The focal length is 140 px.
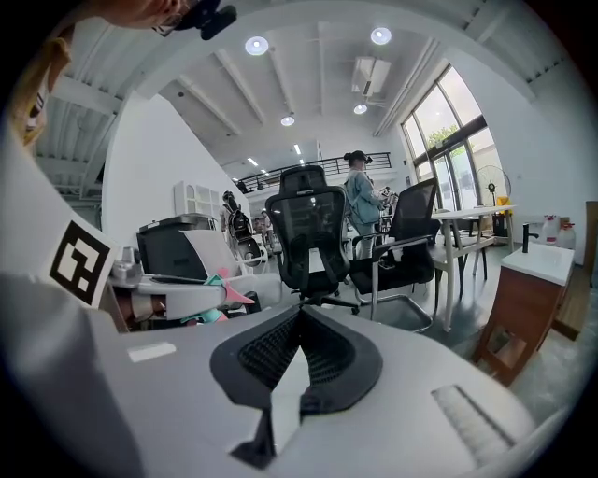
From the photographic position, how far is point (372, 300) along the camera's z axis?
671mm

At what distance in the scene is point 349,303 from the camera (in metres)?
1.07

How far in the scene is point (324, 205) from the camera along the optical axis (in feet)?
2.75

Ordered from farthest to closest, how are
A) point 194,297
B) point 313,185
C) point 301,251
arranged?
1. point 301,251
2. point 313,185
3. point 194,297

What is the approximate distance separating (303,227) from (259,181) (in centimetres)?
584.9

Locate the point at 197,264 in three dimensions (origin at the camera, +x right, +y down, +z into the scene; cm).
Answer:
(-72.3, 19.3, 85.6)

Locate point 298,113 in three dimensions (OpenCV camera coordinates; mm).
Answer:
(-77, -4995, 4609)

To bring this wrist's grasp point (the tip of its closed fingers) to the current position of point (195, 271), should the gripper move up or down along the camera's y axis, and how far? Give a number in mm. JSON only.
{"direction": "down", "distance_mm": 186}

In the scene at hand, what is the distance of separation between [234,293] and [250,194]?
6.09m

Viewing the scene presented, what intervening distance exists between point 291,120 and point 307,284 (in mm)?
5864

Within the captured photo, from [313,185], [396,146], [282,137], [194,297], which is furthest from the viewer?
[282,137]

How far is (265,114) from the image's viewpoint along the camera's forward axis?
4562mm

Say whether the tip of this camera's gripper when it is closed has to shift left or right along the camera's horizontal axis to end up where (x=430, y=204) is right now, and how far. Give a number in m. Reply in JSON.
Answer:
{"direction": "right", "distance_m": 0.720}

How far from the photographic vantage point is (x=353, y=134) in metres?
4.77

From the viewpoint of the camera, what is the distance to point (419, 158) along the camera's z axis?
341.5cm

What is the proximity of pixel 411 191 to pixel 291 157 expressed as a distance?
562.7cm

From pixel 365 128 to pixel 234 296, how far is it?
271.58 inches

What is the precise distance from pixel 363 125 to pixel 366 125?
0.395ft

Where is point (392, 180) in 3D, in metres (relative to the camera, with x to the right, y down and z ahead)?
(3.703, -2.272, 4.848)

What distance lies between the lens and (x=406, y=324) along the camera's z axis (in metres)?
0.76

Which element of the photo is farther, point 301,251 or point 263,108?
point 263,108

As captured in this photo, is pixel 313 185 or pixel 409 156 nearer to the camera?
pixel 313 185

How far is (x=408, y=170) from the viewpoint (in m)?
3.94

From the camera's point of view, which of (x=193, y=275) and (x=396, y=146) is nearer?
(x=193, y=275)

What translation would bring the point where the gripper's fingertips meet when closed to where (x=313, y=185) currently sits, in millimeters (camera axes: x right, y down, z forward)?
(84, -361, 697)

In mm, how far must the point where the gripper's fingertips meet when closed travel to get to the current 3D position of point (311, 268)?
779

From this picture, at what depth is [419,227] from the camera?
2.225 ft
